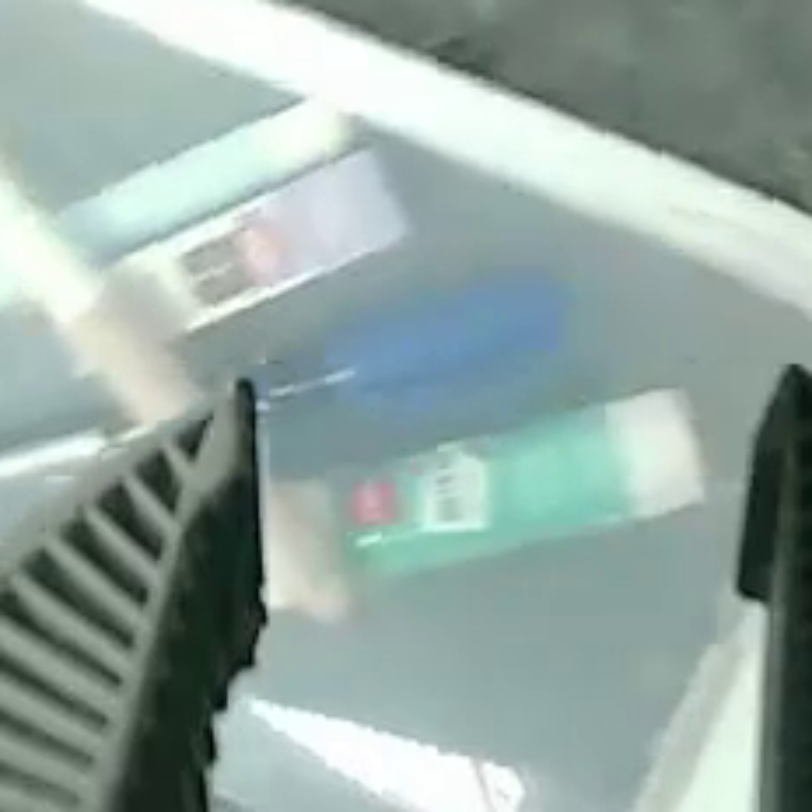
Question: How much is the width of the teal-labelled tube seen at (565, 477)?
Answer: 1.9 cm.

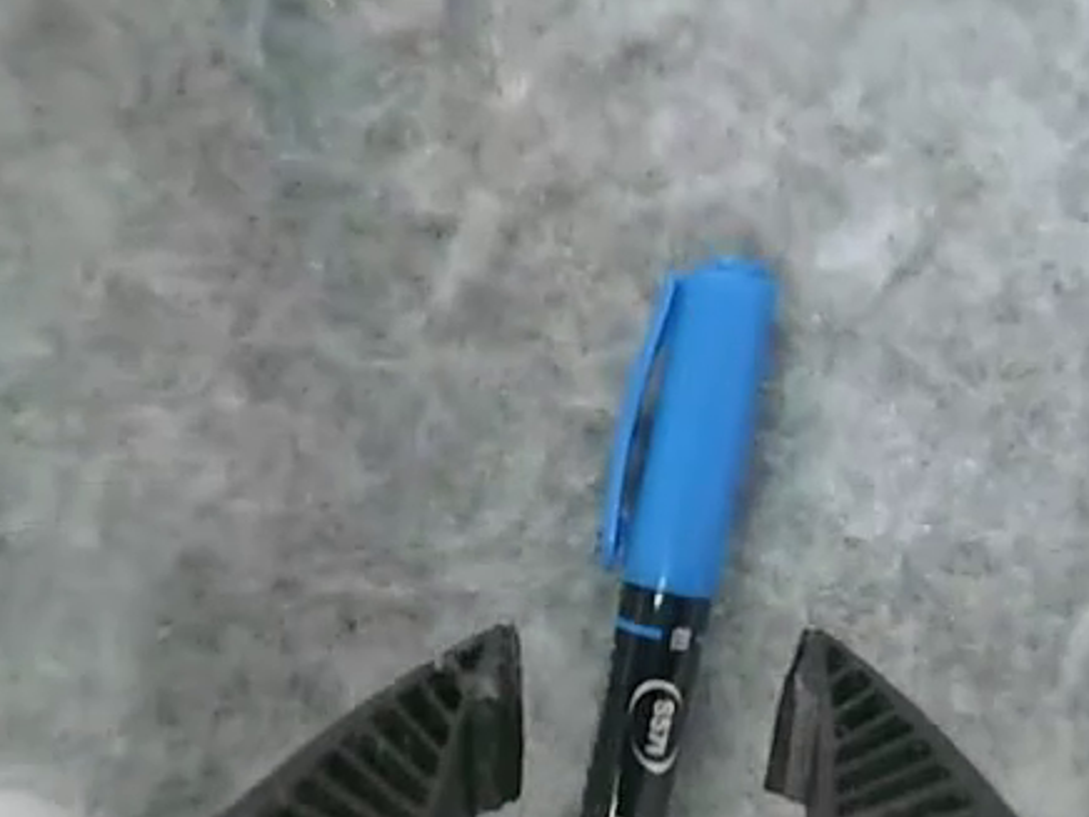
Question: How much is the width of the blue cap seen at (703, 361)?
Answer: 1.7 cm.

